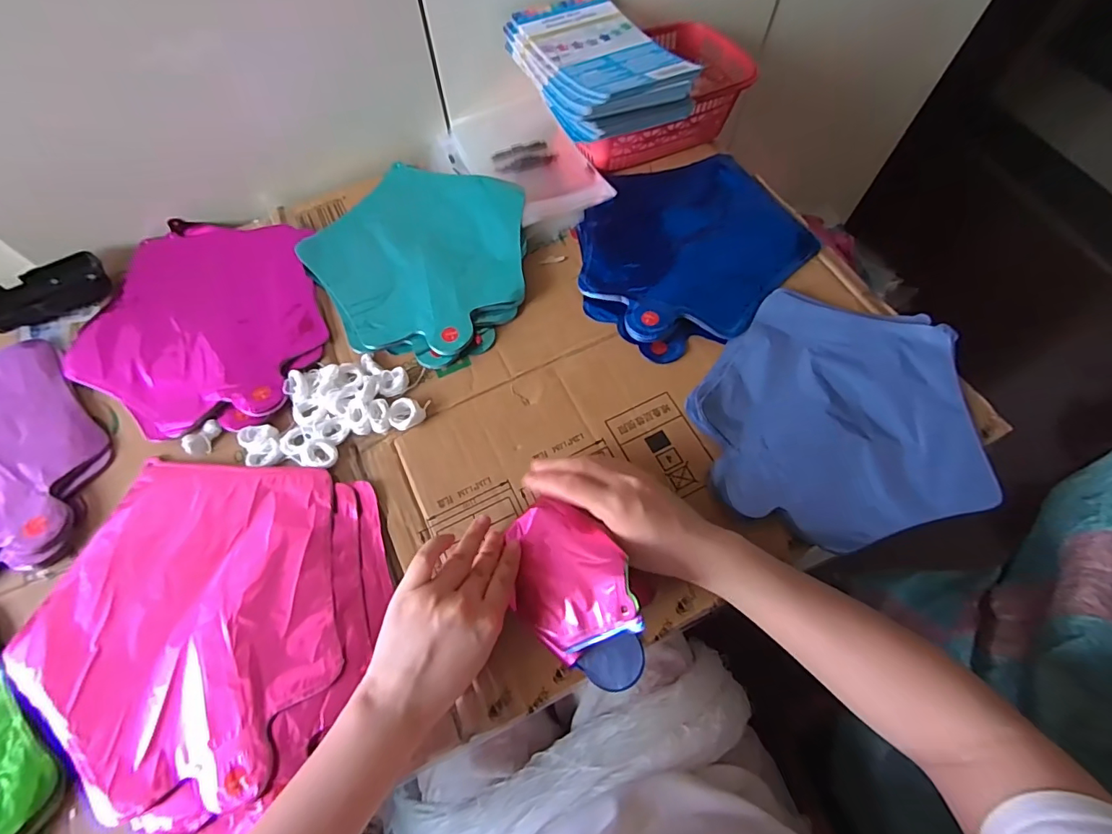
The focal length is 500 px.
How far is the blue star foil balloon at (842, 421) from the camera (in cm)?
43.0
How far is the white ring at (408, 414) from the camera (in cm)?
43.6
